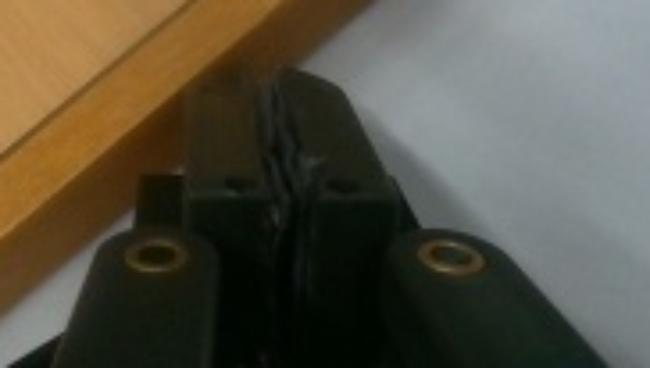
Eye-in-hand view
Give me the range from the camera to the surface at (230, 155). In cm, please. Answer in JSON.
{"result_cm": 7.7}

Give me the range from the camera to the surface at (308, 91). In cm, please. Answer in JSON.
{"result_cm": 9.0}

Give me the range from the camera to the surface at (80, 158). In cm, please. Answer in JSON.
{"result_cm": 9.6}

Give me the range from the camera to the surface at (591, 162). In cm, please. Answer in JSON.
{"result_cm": 11.6}

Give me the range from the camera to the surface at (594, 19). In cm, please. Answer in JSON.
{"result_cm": 12.4}

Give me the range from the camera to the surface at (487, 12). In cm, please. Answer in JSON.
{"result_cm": 12.4}

